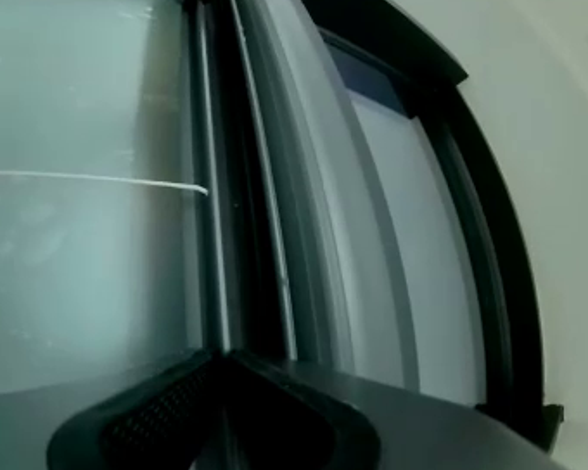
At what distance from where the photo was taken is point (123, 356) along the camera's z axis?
0.425 feet

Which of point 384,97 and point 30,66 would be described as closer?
point 30,66

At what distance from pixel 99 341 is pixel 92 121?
16.9 cm

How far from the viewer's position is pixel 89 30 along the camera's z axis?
0.565ft

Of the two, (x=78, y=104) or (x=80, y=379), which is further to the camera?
(x=78, y=104)

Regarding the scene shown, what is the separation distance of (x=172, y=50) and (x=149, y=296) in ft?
0.844

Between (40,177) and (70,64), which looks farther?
(70,64)

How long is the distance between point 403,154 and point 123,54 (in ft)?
1.978

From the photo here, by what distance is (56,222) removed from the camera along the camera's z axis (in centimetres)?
12.4

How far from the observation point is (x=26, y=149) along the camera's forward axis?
119 millimetres

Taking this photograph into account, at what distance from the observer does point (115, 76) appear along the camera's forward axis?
17.7cm

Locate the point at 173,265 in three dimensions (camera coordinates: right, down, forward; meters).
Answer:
(-0.081, 0.022, 0.165)

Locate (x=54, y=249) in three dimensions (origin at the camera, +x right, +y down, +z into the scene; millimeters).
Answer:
(-148, 11, 119)

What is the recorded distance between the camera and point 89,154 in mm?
148

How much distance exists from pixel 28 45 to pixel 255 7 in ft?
0.741

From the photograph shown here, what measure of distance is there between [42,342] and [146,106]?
0.203 meters

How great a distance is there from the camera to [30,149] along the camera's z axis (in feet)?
0.395

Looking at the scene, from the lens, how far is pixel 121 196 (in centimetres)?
15.6

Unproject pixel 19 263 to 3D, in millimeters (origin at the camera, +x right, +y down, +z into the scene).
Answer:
(-165, 21, 103)

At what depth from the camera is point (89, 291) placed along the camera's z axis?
0.127 m

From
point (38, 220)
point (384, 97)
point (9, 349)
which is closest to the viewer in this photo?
point (9, 349)

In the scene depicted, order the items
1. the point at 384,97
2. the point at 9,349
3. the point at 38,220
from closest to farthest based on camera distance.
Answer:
the point at 9,349
the point at 38,220
the point at 384,97

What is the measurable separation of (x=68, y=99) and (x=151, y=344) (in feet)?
0.688
